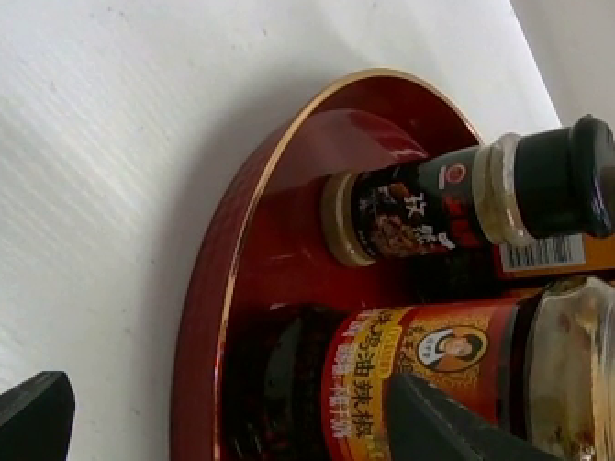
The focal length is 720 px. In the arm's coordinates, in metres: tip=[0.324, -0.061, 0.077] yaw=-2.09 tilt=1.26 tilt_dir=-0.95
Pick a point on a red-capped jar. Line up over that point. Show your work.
Red-capped jar: at (603, 373)
Spot straight below the gripper: (41, 399)
Error right in the picture ≈ 0.061 m
Error up in the picture ≈ 0.002 m
Picture right, in the arm's axes = (cos(yaw), sin(yaw)) = (cos(-2.09), sin(-2.09)) = (-0.496, -0.868)
Picture up, in the arm's axes = (-sin(yaw), cos(yaw)) = (0.868, -0.496)
Move = error right · picture right + error up · picture up = 0.061 · (-0.496, -0.868) + 0.002 · (0.868, -0.496) = (-0.029, -0.054) m
Target = tip + move = (0.324, -0.061) + (-0.029, -0.054) = (0.295, -0.115) m
Length of the move = √((-0.029)² + (-0.054)²) = 0.061 m
Lined up to begin with (within 0.02 m)? 0.061 ≥ 0.02, so no
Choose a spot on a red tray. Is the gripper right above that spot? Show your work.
Red tray: at (265, 258)
Spot straight below the gripper: (41, 399)
Error right in the picture ≈ 0.090 m
Error up in the picture ≈ 0.054 m
Picture right, in the arm's axes = (cos(yaw), sin(yaw)) = (cos(-2.09), sin(-2.09)) = (-0.496, -0.868)
Picture up, in the arm's axes = (-sin(yaw), cos(yaw)) = (0.868, -0.496)
Move = error right · picture right + error up · picture up = 0.090 · (-0.496, -0.868) + 0.054 · (0.868, -0.496) = (0.002, -0.105) m
Target = tip + move = (0.324, -0.061) + (0.002, -0.105) = (0.326, -0.166) m
Length of the move = √(0.002² + (-0.105)²) = 0.105 m
Lined up (within 0.02 m)? 0.105 ≥ 0.02, so no
